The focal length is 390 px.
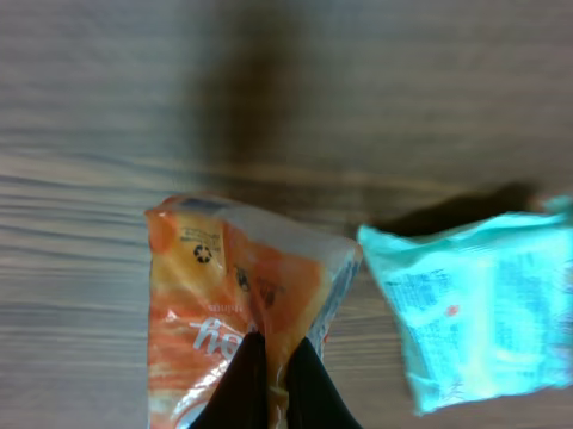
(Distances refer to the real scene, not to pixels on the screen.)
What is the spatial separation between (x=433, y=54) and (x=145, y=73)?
10.0 centimetres

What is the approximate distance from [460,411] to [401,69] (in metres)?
0.208

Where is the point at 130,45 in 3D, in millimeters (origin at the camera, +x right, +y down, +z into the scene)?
(-51, -55, 125)

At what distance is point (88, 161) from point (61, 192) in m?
0.018

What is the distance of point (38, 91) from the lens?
13.0 centimetres

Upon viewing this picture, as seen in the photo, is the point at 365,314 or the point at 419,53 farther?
the point at 365,314

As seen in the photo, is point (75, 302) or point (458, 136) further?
point (75, 302)

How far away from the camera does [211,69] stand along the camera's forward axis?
5.17 inches

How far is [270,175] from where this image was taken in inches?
5.97

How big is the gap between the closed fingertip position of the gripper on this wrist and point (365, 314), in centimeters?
10.4

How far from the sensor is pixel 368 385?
0.708ft

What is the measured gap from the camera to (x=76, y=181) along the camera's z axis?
14.6cm

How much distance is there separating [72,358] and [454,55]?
0.704 feet

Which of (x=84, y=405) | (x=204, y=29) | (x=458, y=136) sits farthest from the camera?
(x=84, y=405)

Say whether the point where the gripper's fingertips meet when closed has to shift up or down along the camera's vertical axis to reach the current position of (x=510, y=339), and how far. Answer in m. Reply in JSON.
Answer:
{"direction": "down", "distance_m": 0.019}

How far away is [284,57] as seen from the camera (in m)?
0.131

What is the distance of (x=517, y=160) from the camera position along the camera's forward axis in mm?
157

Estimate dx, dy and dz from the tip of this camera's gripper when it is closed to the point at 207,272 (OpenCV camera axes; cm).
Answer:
(-1.9, -2.0, 0.0)

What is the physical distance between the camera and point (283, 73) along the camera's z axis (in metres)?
0.134

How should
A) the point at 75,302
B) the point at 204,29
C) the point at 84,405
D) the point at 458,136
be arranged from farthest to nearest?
the point at 84,405 → the point at 75,302 → the point at 458,136 → the point at 204,29

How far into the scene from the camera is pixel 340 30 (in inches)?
5.06

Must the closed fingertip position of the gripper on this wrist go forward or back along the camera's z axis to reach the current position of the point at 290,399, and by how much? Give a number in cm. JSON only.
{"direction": "back", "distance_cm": 3.1}

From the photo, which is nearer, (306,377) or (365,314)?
(306,377)

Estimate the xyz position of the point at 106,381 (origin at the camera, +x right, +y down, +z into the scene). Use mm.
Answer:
(-93, 87, 199)

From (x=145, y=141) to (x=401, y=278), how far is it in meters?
0.111

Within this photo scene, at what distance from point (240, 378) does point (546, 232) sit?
131 mm

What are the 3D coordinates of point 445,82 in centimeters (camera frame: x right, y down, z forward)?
(5.8, -4.8, 14.0)
